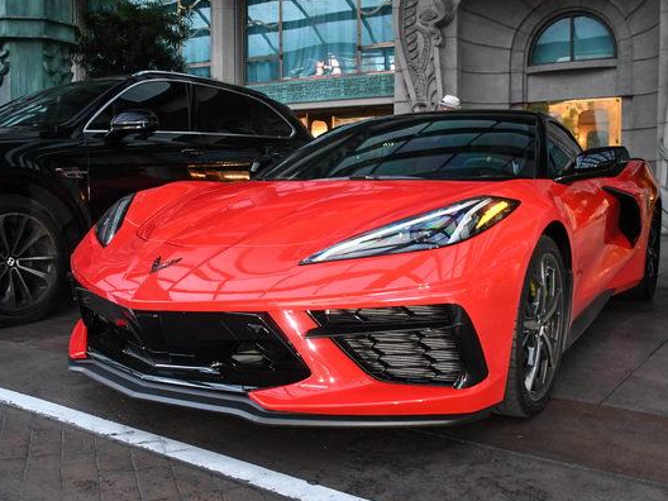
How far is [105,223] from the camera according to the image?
11.2 ft

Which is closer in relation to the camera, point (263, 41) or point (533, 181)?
point (533, 181)

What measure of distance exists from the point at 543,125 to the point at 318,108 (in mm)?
13764

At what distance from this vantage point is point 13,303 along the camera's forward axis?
14.5 feet

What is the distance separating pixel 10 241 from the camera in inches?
174

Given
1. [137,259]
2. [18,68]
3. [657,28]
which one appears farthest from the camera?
[657,28]

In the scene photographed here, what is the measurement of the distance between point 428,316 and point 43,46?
864 cm

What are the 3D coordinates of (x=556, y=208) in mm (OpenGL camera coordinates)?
(934, 178, -2878)

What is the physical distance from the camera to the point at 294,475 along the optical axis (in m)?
2.29

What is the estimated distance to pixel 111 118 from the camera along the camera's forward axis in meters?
5.02

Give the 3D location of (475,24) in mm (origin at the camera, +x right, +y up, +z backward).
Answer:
(3005, 4810, -14607)

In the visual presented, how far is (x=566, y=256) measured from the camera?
10.1 ft

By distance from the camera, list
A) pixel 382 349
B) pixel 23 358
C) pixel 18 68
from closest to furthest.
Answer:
1. pixel 382 349
2. pixel 23 358
3. pixel 18 68

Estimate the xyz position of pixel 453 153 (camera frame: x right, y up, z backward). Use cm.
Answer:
(58, 47, -331)

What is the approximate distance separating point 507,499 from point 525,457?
36 centimetres

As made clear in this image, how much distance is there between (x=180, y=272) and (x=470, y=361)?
42.4 inches

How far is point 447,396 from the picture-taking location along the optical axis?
2.25m

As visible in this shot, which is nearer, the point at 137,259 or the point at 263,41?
the point at 137,259

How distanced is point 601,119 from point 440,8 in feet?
13.1

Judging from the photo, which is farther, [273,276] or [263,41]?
[263,41]

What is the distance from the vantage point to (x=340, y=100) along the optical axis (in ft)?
54.2

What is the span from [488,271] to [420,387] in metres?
0.46

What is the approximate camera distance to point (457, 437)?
2.63 metres
